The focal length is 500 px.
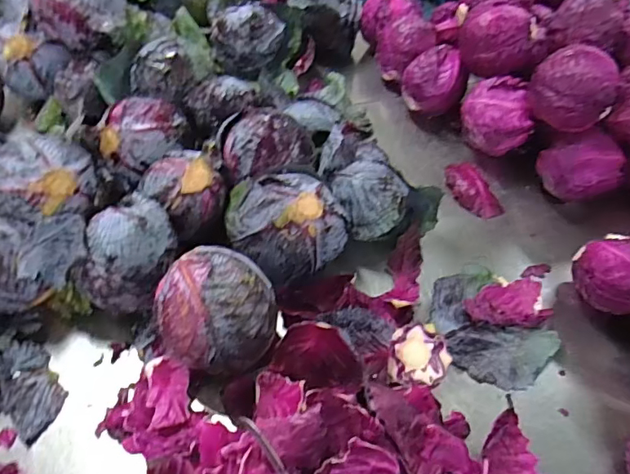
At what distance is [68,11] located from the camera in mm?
719

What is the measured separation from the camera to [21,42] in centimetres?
76.5

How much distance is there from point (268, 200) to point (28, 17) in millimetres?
525

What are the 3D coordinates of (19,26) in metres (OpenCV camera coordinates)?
(-0.455, -0.323, 0.763)

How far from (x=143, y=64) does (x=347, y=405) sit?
0.57 meters

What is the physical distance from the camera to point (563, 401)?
55.0cm

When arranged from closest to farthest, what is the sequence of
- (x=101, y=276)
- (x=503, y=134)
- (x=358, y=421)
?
(x=358, y=421)
(x=101, y=276)
(x=503, y=134)

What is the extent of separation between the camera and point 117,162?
0.65m

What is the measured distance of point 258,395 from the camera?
1.730ft

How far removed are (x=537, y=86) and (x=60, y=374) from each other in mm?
688

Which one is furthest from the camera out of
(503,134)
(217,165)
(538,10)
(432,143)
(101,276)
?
(538,10)

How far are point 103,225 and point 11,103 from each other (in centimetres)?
49.1

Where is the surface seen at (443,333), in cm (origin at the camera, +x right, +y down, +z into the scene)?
(14.4, 10.7, 55.4)

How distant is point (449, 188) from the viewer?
0.73 metres

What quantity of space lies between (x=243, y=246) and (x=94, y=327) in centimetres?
21.6

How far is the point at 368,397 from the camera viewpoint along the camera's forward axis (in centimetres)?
50.8

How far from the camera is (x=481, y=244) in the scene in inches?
27.34

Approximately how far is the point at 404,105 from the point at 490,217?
0.865 ft

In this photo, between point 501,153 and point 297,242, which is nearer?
point 297,242

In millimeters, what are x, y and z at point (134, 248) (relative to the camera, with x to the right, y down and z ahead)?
(-196, 13, 537)

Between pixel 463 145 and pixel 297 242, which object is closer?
pixel 297 242

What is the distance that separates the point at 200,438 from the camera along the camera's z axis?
47.8cm

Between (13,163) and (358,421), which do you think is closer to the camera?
(358,421)
